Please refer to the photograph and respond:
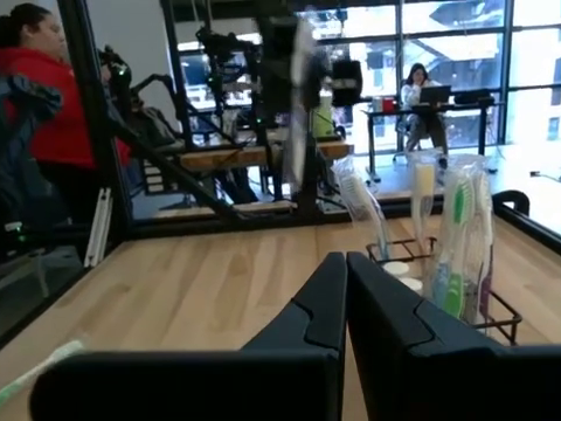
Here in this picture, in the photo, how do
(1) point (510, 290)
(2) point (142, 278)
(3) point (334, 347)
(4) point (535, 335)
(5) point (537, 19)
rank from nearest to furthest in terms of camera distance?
(3) point (334, 347), (4) point (535, 335), (1) point (510, 290), (2) point (142, 278), (5) point (537, 19)

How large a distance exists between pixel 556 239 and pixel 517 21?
185.06 inches

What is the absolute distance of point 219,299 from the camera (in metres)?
0.511

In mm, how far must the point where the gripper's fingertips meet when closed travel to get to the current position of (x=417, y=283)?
218

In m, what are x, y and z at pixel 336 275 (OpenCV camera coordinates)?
(0.013, 0.015, 0.087)

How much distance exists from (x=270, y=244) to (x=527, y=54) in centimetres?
485.1

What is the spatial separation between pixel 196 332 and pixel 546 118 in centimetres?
514.4

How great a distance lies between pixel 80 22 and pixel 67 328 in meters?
0.491

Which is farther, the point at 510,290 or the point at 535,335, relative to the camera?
the point at 510,290

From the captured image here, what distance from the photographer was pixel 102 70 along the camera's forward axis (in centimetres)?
69.7

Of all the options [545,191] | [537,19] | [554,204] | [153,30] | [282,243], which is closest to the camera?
[282,243]

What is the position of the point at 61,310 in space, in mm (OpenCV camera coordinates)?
(-289, 133, 530)

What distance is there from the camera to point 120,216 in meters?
0.748

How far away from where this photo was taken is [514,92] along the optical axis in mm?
4215

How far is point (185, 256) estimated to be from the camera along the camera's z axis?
66.0 centimetres

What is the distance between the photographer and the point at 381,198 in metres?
0.802

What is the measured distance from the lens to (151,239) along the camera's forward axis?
0.759 meters

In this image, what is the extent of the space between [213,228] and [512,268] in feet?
1.711

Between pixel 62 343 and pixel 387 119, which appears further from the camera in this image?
pixel 387 119

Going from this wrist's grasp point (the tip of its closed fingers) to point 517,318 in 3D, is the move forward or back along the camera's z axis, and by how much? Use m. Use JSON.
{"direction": "forward", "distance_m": 0.270}

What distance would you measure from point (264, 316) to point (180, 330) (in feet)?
0.323

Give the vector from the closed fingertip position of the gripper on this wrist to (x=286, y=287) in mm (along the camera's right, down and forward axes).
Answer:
(-10, 87, 416)

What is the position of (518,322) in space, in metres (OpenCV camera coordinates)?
(0.252, 0.118, 0.379)

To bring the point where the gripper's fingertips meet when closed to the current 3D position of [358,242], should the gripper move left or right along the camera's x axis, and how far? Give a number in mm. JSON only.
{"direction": "right", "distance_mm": 113}

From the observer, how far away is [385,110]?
158.90 inches

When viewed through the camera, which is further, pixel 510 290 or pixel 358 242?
pixel 358 242

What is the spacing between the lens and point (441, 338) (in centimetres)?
5.8
